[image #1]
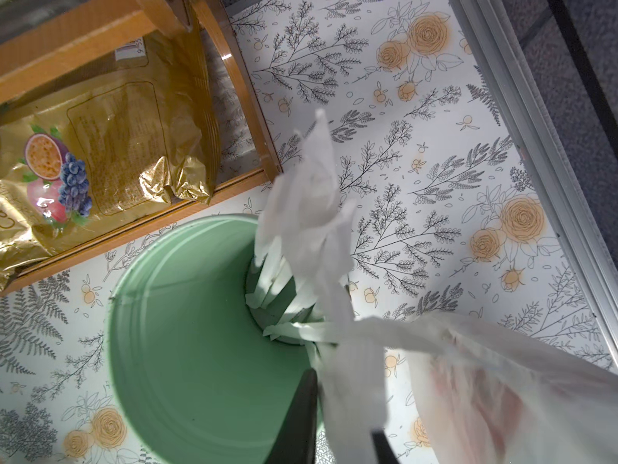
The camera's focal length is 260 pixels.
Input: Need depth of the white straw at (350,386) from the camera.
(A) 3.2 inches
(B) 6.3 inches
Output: (A) 3.2 inches
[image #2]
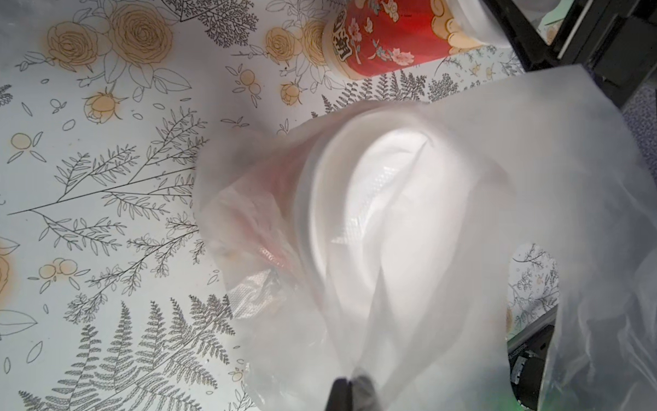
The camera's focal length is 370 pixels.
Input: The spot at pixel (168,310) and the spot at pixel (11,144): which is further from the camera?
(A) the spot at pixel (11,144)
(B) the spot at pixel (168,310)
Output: (B) the spot at pixel (168,310)
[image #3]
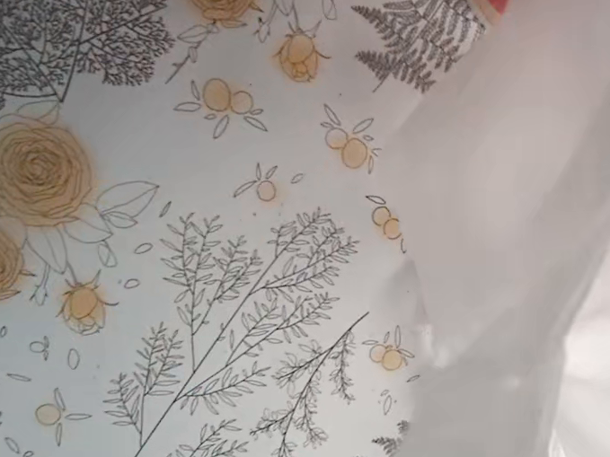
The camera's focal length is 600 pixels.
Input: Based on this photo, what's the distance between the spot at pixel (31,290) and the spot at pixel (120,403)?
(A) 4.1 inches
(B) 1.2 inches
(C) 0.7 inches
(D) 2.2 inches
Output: (D) 2.2 inches
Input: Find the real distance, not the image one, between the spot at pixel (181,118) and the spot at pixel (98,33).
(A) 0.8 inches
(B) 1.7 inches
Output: (B) 1.7 inches
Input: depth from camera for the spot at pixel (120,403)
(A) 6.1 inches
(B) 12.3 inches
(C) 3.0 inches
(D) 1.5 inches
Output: (B) 12.3 inches
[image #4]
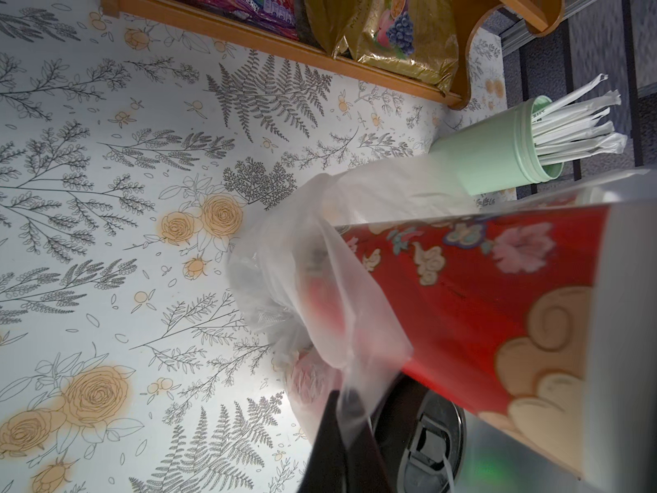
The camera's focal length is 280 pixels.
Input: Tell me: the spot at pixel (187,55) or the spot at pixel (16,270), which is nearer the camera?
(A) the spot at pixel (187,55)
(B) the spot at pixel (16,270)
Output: (B) the spot at pixel (16,270)
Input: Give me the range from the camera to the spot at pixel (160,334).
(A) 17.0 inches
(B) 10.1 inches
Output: (B) 10.1 inches
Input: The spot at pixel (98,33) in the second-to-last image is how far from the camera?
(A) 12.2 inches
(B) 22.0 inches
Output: (A) 12.2 inches
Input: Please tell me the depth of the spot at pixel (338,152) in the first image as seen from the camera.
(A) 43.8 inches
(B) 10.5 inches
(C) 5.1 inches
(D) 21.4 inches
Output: (B) 10.5 inches
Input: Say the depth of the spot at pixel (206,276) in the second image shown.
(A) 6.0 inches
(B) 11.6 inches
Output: (B) 11.6 inches
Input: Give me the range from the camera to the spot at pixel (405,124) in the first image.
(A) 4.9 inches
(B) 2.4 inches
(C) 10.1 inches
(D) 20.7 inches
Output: (C) 10.1 inches
